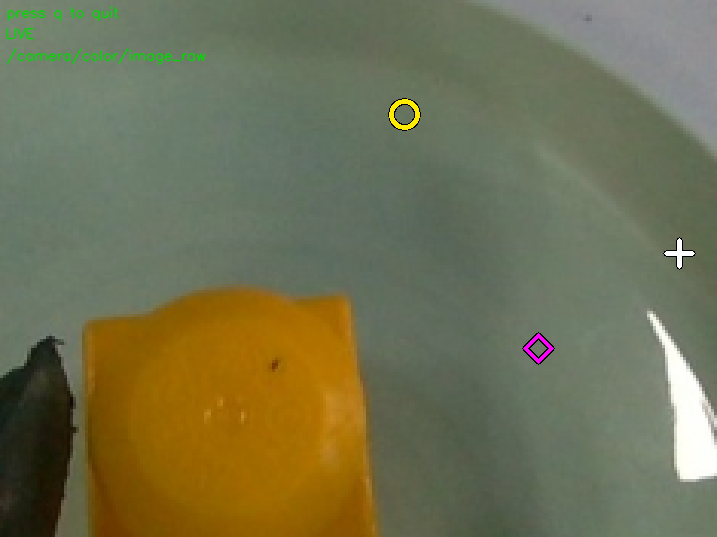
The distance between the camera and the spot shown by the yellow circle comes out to 16.6 centimeters.
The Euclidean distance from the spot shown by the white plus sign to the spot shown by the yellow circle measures 4.9 centimeters.
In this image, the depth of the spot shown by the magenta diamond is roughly 15.7 centimeters.
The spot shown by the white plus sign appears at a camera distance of 16.3 centimeters.
